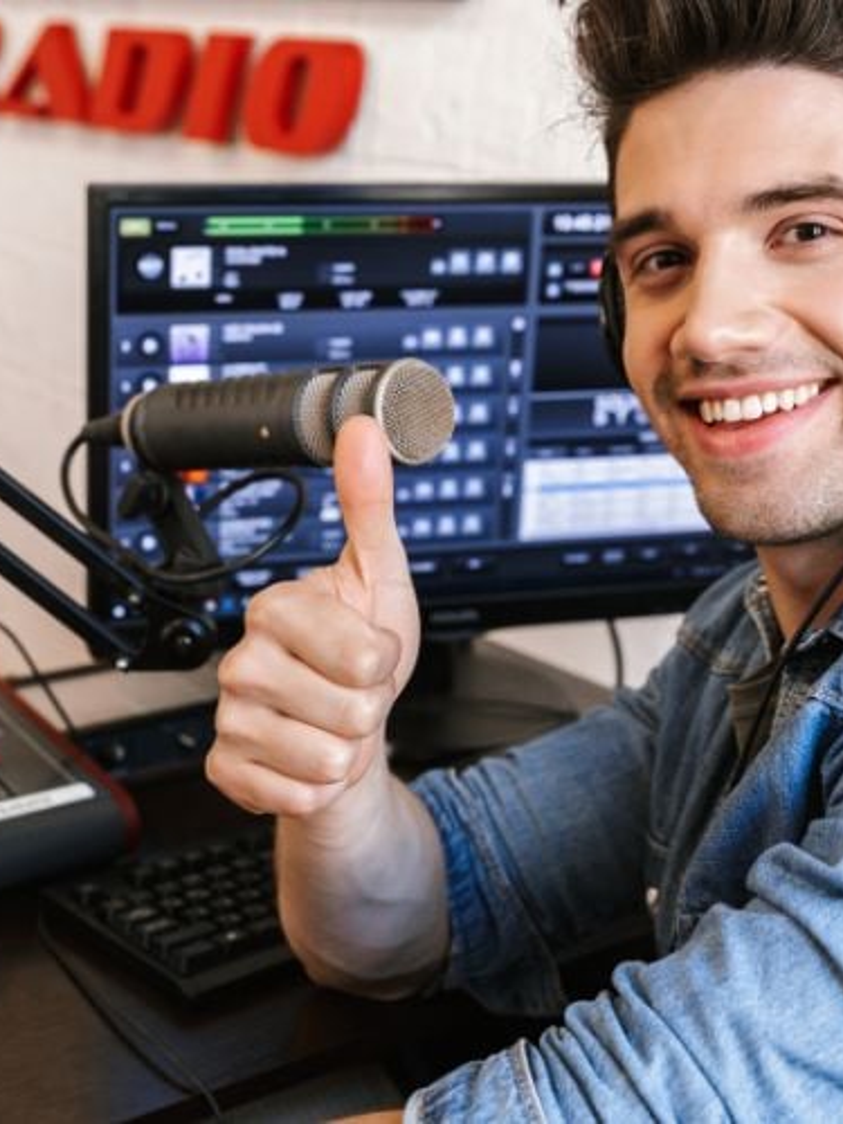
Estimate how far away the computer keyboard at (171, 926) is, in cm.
111.8
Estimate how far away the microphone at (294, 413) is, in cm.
84.5
